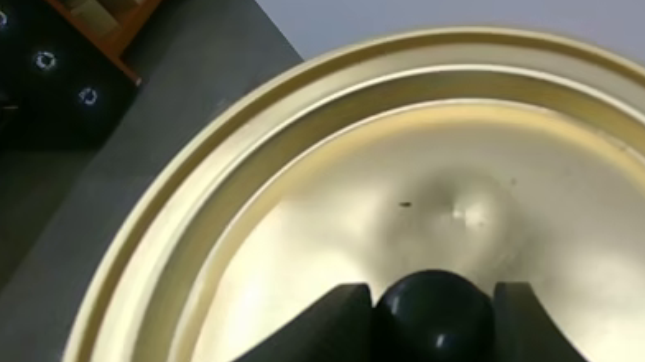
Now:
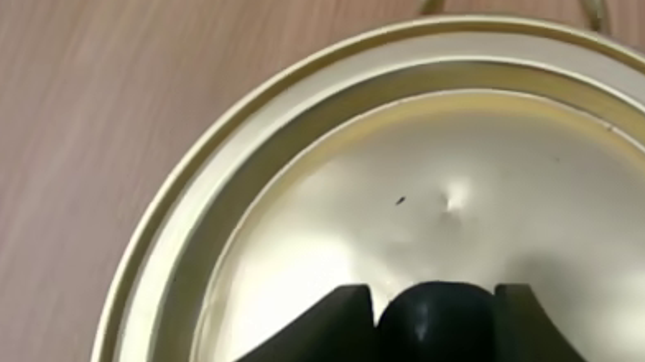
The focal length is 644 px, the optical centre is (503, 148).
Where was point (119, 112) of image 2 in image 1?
hidden
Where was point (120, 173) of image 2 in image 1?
out of view
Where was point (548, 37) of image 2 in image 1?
moved
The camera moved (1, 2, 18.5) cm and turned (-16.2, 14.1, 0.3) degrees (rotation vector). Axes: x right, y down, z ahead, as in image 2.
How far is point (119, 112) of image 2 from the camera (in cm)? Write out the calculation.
Same point in image 1: hidden, so can't triangulate
Depth ≈ 26.5 cm
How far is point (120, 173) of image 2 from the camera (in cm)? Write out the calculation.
Same point in image 1: out of view, so can't triangulate
Depth ≈ 25.5 cm
